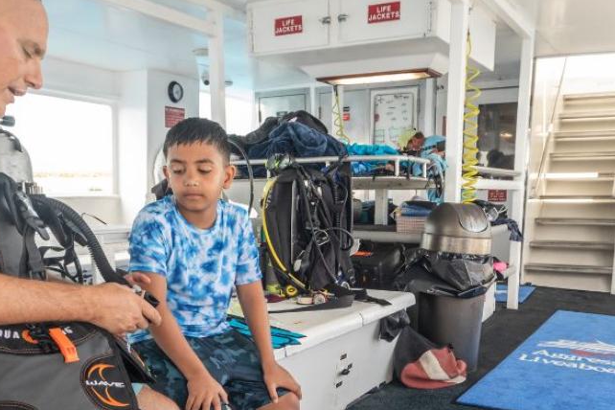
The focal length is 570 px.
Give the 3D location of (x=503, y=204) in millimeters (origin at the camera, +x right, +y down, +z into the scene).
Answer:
(1730, -6, 4843)

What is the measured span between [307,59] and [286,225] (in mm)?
2225

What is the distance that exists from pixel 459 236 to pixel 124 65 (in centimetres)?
611

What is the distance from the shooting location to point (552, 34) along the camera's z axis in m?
5.25

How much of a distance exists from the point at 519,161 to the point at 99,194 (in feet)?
18.9

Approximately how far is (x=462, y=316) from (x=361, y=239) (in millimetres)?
1047

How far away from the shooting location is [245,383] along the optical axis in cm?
171

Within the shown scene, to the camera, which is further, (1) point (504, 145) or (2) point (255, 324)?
(1) point (504, 145)

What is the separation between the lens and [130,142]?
847 cm

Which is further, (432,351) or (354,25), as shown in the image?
(354,25)

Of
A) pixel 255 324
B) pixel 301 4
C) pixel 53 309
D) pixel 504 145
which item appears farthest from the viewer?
pixel 504 145

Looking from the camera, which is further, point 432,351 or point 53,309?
point 432,351

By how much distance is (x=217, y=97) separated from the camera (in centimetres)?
446

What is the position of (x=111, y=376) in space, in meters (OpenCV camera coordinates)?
(-0.36, 0.33, 1.15)

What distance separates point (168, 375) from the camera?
1.62m

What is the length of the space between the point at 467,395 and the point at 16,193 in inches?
90.9

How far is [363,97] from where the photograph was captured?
7.16 m

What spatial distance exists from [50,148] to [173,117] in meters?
1.57

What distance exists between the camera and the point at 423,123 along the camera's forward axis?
6304 millimetres

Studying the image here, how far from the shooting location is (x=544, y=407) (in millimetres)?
2567

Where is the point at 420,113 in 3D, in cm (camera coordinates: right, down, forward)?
(126, -99, 629)

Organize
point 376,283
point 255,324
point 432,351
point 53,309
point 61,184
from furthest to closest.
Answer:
point 61,184
point 376,283
point 432,351
point 255,324
point 53,309

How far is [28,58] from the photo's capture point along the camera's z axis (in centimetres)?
137
